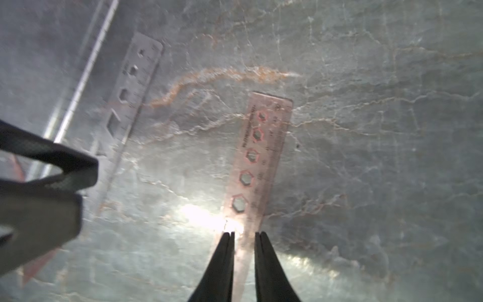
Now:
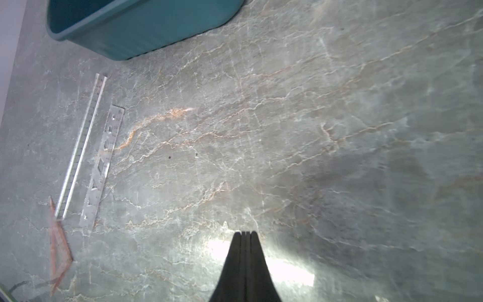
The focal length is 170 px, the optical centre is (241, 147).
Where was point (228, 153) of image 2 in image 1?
[354, 157]
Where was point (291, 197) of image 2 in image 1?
[449, 236]
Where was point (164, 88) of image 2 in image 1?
[246, 29]
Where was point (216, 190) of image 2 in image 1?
[326, 203]
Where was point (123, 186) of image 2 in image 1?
[156, 164]
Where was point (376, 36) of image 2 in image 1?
out of view
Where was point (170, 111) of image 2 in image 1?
[255, 69]
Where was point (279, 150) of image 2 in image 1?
[443, 170]
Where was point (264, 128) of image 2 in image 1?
[424, 134]
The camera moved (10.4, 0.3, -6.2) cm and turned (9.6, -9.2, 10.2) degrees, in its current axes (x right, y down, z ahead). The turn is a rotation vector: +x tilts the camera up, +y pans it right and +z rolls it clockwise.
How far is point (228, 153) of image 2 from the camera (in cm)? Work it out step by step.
In image 1: (354, 157)
Lens distortion: small
Corrected for the turn = (354, 157) rotated by (-9.6, 9.2, -10.2) degrees = (403, 163)
Disparity in x = 403 - 228 = 175 px
Pixels from centre = 403 - 241 = 162 px
Depth = (focal length · move right - pixels from centre · move ahead) / disparity = (170 · 10.4 - 162 · (-6.2)) / 175 = (1768 - (-1004.4)) / 175 = 2772.4 / 175 = 15.8 cm
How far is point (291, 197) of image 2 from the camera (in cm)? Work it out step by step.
In image 1: (449, 236)
Lens distortion: small, but non-square pixels can throw off triangulation
Depth by eye ≈ 13.2 cm
